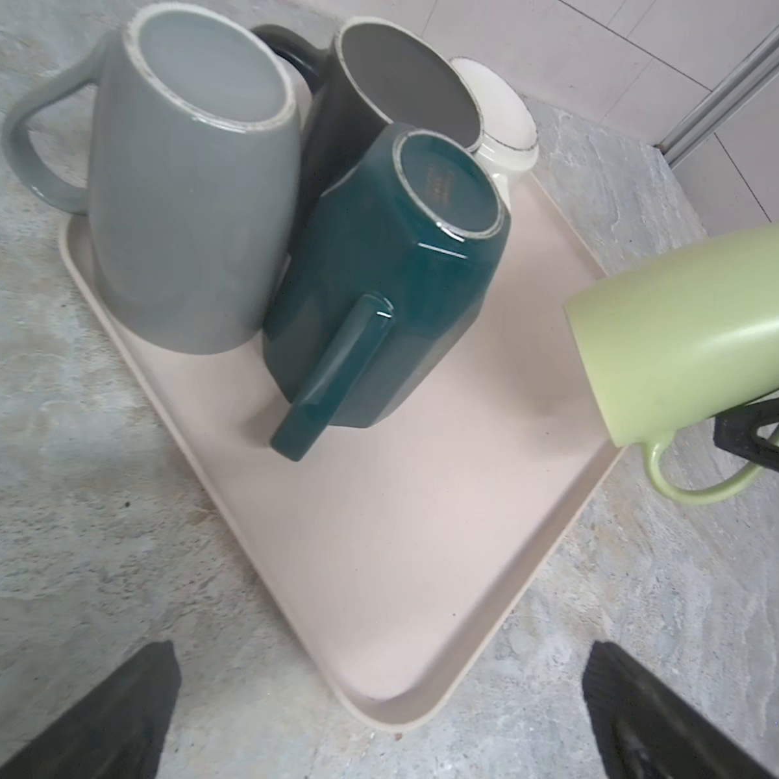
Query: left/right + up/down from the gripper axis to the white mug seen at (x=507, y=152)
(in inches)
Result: It's 3.1 in right and 4.0 in up in the gripper's frame.
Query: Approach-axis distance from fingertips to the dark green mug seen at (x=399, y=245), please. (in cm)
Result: Around 9.2 cm to go.
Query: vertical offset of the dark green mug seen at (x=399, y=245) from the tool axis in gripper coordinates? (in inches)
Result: Go 2.8 in up.
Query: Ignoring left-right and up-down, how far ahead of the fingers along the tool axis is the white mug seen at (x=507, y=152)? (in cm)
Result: Around 22.8 cm forward.
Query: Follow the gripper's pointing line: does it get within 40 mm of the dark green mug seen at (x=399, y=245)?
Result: nope
